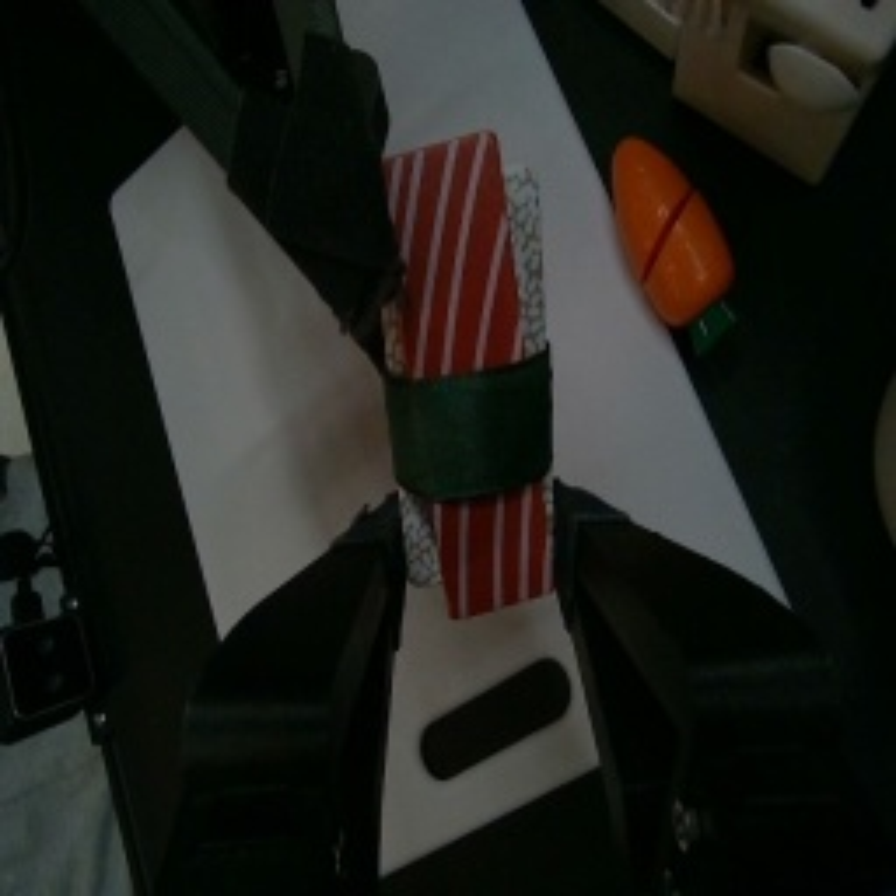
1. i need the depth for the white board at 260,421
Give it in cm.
Roughly 34 centimetres from the viewpoint.
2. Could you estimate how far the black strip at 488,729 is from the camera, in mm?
Estimated at 288 millimetres.
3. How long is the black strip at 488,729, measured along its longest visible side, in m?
About 0.09 metres, I think.
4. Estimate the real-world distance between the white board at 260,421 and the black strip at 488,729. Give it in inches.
~8 inches
